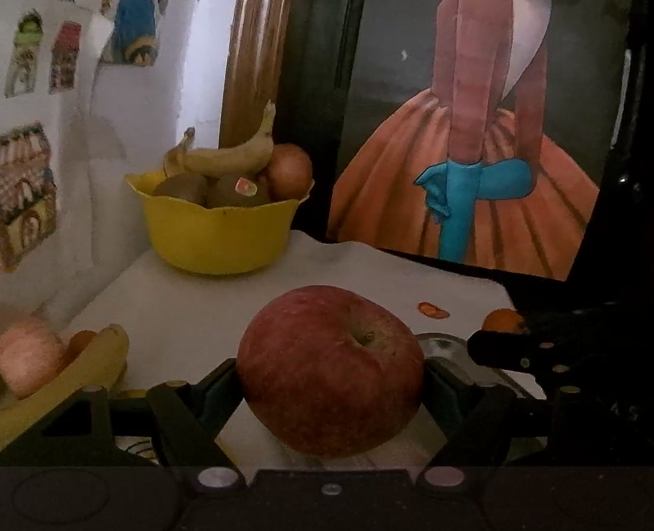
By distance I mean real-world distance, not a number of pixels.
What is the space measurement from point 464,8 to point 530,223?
0.483 meters

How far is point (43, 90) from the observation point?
0.739 feet

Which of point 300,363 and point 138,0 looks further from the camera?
point 138,0

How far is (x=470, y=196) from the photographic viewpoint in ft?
2.492

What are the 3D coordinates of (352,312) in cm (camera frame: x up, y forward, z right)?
(-1.6, 13.5, 0.9)

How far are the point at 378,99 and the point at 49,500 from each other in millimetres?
758

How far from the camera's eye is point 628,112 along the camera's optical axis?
64.2 centimetres

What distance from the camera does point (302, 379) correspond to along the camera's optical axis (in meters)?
0.117

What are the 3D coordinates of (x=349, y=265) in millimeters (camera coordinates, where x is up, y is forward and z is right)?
(0, 517, 31)

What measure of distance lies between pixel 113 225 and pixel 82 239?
0.062m

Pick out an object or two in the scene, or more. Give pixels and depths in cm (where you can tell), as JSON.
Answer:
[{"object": "framed painting", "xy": [483, 98], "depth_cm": 67.4}, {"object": "tangerine", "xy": [503, 320], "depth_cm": 19.1}, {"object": "pale peach-like fruit", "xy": [28, 356], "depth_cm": 19.1}, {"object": "banana", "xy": [64, 395]}, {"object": "big red apple", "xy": [330, 369], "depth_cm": 11.7}]

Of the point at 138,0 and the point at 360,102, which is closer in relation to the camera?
the point at 138,0

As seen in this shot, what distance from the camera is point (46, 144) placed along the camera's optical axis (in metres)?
0.248

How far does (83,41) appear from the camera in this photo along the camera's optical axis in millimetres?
251

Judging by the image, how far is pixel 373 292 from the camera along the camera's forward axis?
463 millimetres

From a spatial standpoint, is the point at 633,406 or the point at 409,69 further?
the point at 409,69

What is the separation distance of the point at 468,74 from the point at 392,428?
73.3 cm

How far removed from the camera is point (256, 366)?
4.85 inches
